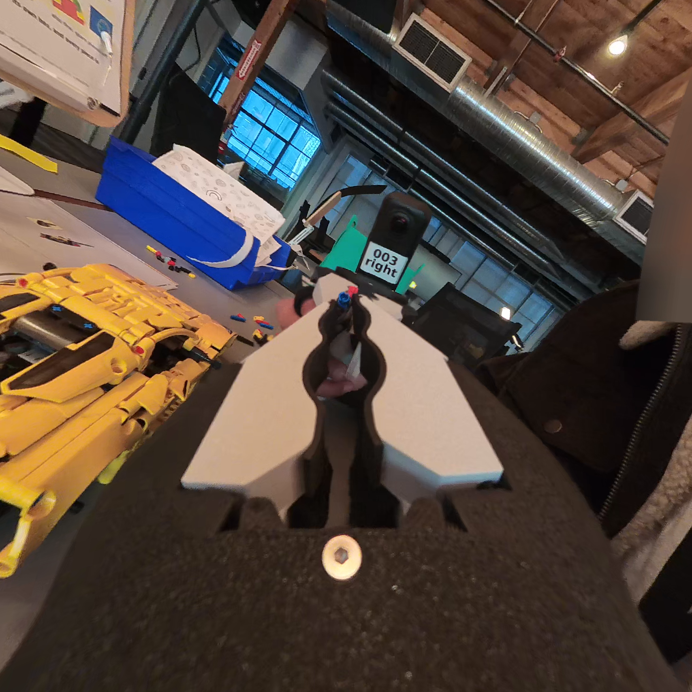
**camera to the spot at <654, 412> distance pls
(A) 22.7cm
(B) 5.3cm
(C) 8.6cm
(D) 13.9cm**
(A)

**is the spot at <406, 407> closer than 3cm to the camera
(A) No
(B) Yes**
(A)

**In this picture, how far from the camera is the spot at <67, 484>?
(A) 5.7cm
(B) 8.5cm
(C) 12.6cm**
(C)

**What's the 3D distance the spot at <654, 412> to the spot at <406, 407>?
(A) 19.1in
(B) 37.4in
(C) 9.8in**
(C)

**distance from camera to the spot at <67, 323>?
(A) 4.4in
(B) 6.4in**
(B)

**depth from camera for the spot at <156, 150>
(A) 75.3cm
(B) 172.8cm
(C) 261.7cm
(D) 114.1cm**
(D)

